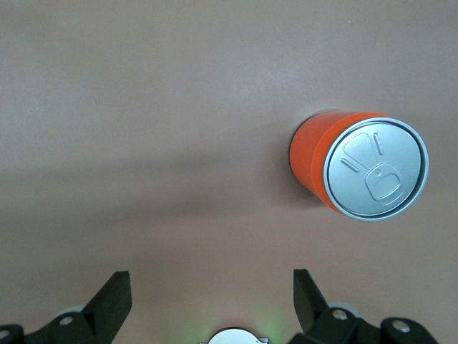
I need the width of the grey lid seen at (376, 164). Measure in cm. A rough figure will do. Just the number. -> 17
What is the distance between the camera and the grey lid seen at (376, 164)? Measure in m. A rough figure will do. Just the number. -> 0.43
